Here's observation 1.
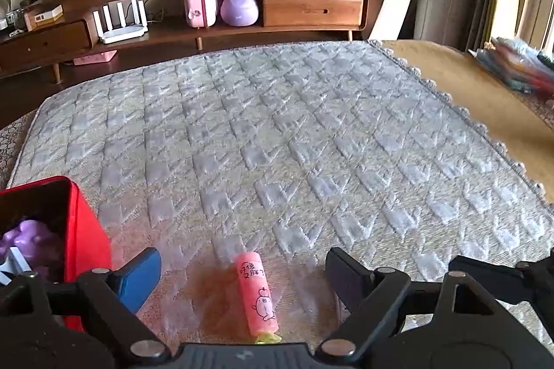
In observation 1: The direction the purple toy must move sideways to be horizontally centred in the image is right.
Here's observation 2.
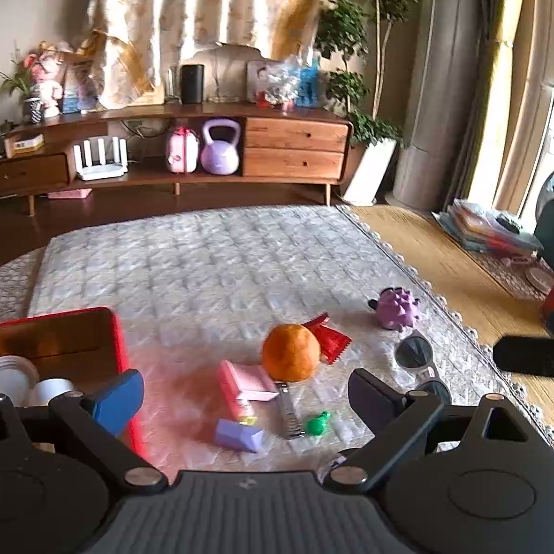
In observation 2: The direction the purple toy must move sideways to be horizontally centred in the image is left.
